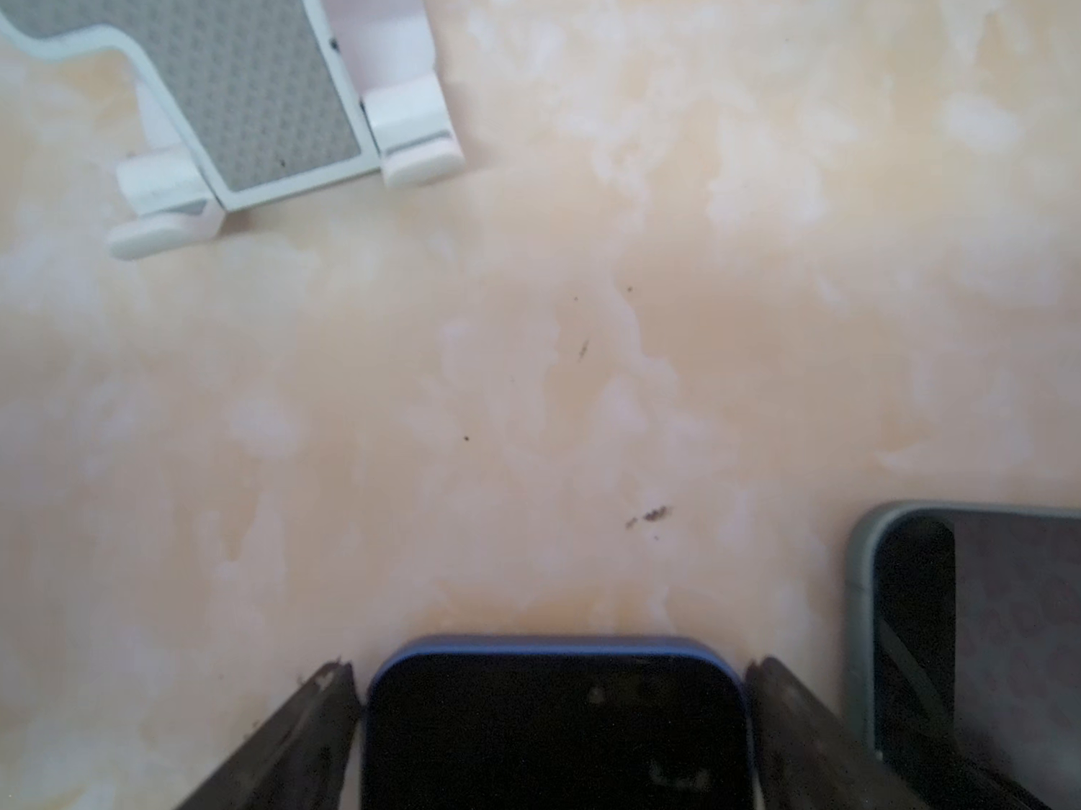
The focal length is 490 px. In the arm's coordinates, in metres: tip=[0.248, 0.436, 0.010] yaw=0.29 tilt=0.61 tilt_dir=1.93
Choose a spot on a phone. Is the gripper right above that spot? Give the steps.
Phone: pixel (523, 738)
Where the gripper would land: (540, 691)
Gap right in the image ≈ -0.004 m
Gap up in the image ≈ -0.006 m
Image right, in the arm's axes = (cos(yaw), sin(yaw)) = (cos(0.29), sin(0.29)) = (0.958, 0.286)
Image up, in the arm's axes = (-sin(yaw), cos(yaw)) = (-0.286, 0.958)
Move = gap right × image right + gap up × image up = -0.004 × (0.958, 0.286) + (-0.006) × (-0.286, 0.958) = (-0.002, -0.007) m
New position = tip + move = (0.248, 0.436) + (-0.002, -0.007) = (0.246, 0.429) m
Distance to move = √((-0.002)² + (-0.007)²) = 0.007 m
Lined up (within 0.02 m)? 0.007 < 0.02, so yes
